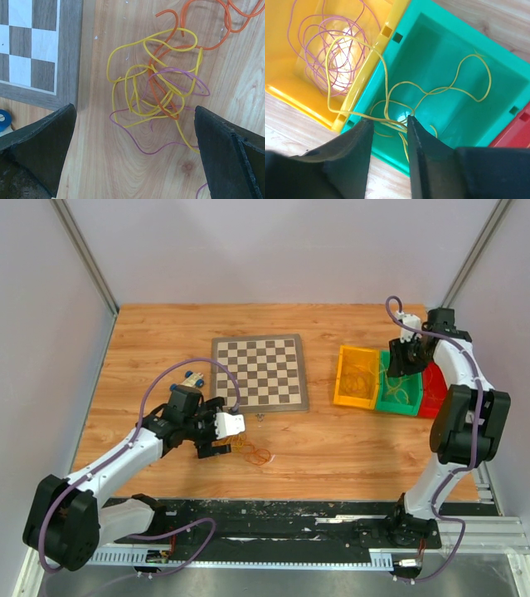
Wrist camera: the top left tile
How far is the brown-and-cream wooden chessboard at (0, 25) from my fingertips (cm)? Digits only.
18
